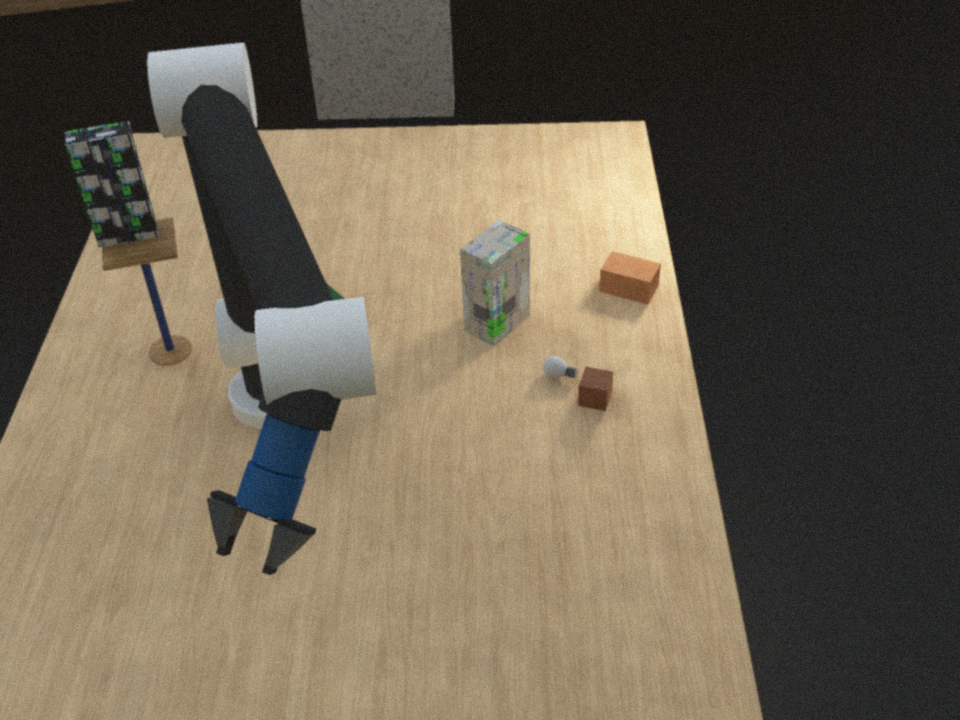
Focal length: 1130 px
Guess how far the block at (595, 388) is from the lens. About 167 cm from the camera.
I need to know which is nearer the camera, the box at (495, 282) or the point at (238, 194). The point at (238, 194).
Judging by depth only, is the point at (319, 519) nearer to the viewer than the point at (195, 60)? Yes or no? no
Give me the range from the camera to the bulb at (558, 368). Approximately 172 cm.
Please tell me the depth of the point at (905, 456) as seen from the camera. Roughly 249 cm.
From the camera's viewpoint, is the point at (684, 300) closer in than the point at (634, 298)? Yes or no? no
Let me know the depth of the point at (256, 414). Approximately 166 cm.
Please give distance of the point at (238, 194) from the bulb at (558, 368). It's about 67 cm.
